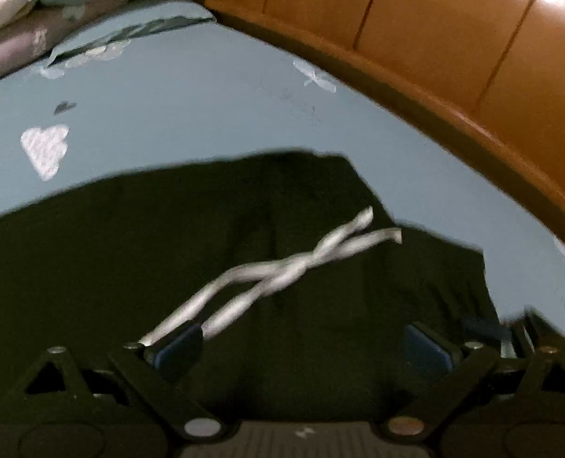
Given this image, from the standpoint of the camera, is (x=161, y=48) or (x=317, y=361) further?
(x=161, y=48)

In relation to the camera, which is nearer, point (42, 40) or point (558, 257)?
point (558, 257)

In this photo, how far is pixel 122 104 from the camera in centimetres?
46.9

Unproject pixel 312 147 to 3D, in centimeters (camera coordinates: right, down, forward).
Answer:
(4.1, -11.5, 46.9)

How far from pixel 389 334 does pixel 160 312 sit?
0.201 m

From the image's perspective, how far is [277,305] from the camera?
284 millimetres

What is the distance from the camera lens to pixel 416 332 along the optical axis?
0.124 metres

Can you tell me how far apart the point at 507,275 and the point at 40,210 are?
565mm

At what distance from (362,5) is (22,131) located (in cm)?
62.5

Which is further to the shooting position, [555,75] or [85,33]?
[85,33]

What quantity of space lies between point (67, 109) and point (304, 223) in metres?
0.424

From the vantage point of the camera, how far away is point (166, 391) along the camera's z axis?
73mm

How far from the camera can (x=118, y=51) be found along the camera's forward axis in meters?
0.602

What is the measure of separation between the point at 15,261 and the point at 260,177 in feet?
0.946

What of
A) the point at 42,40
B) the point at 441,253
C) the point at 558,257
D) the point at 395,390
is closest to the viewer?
the point at 395,390

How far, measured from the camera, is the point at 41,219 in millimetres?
300

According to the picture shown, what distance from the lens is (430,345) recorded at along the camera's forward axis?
11.0 centimetres

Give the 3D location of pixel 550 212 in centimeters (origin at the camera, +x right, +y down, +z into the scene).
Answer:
(44.5, -3.2, 44.2)

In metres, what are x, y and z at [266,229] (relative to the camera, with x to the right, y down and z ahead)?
(-0.016, 0.000, 0.346)

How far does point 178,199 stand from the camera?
0.351 metres

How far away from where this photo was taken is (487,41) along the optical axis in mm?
417

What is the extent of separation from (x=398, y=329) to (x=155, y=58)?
0.644 meters

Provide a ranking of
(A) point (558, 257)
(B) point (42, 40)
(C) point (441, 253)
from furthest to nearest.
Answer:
(B) point (42, 40) > (A) point (558, 257) > (C) point (441, 253)
